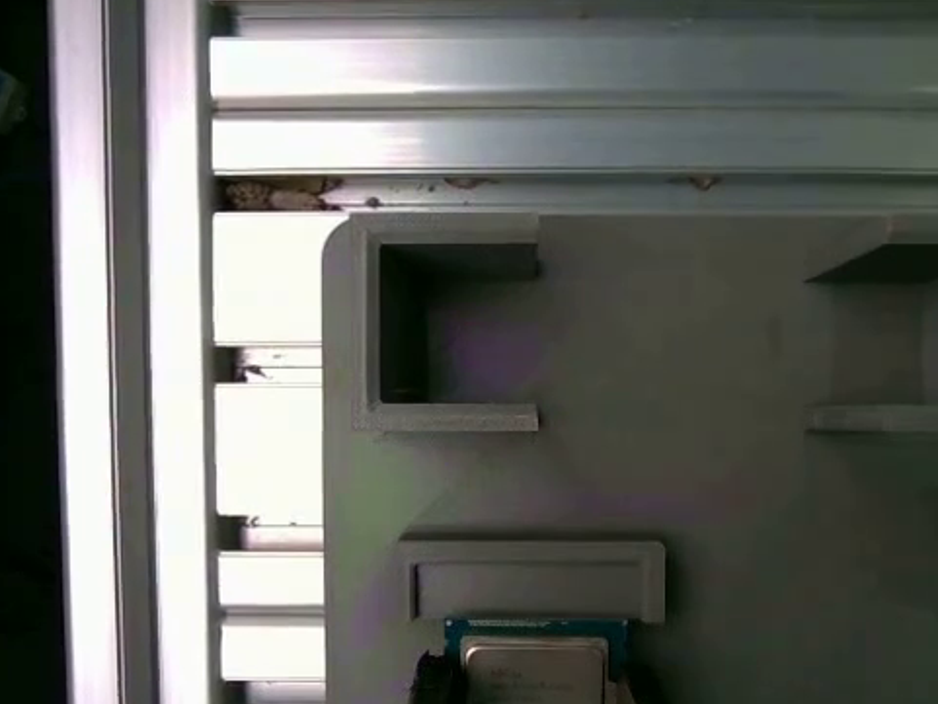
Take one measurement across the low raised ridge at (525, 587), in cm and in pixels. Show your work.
True span ~ 5.5 cm
Endpoints: (404, 587), (664, 587)
Apparent span = 664 - 404 = 260 px
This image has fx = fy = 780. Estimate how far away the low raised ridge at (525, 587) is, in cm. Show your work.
Depth = focal length * true span / apparent span = 780 * 5.5 / 260 = 16.5 cm
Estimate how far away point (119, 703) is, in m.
0.184
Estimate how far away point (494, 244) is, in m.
0.139
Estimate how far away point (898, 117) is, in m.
0.177
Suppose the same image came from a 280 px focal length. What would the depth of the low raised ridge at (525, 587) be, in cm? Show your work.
Depth = focal length * true span / apparent span = 280 * 5.5 / 260 = 5.9 cm
